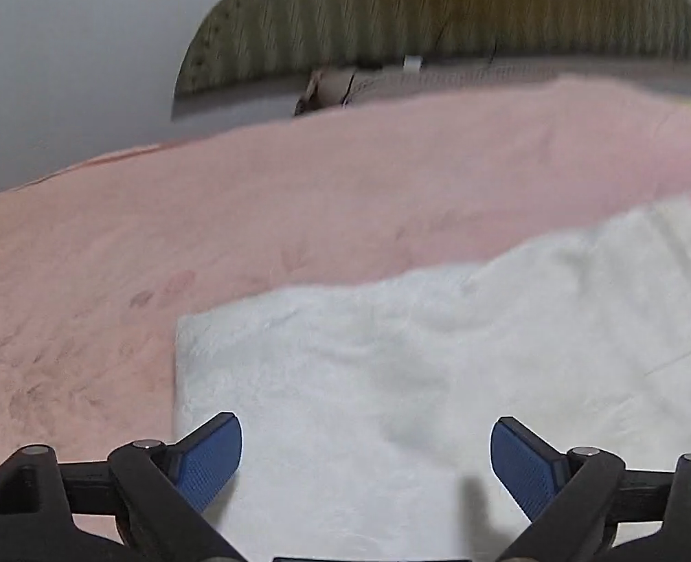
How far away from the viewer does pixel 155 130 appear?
133.6cm

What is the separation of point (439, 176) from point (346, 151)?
12.4cm

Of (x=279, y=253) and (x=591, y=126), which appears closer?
(x=279, y=253)

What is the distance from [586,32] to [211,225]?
1.632 m

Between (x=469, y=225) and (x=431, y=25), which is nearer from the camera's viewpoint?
(x=469, y=225)

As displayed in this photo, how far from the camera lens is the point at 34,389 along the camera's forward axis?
250 mm

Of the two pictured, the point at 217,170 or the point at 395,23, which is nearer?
the point at 217,170

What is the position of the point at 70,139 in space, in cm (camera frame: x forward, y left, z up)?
(127.1, 77.8, 40.3)

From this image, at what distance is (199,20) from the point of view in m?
1.226

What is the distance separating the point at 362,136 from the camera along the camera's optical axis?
0.565 meters

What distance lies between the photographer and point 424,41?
1373mm

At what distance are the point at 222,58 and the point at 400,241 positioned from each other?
3.746 ft

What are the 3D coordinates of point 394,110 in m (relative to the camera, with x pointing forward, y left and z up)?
(0.658, -0.063, 0.227)

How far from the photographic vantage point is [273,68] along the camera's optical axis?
4.297ft

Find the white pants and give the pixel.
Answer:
[447,363]

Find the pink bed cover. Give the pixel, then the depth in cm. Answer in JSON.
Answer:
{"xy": [103, 253], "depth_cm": 39.0}

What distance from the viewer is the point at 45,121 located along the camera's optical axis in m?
1.221

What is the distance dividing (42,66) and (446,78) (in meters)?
1.076

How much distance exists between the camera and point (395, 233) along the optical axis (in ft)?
1.178
